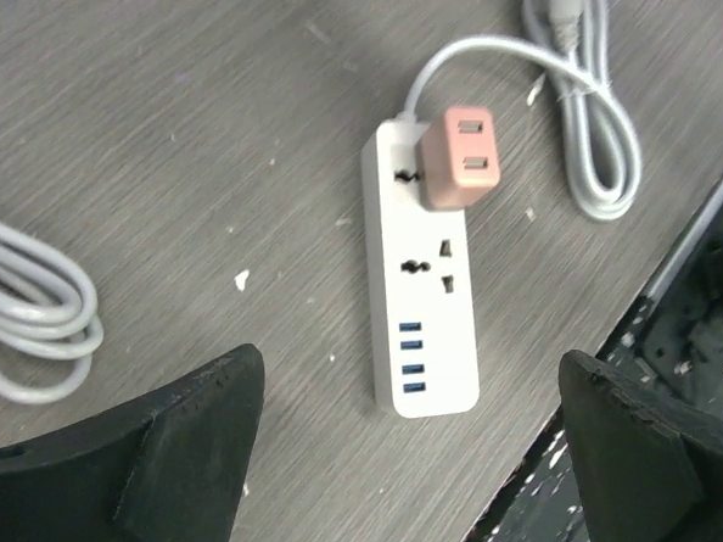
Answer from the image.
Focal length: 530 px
width of the white power strip?
A) 0.036 m
B) 0.024 m
C) 0.054 m
D) 0.081 m
=> C)
Compute the real length of the white power strip.
A) 0.221 m
B) 0.313 m
C) 0.157 m
=> C)
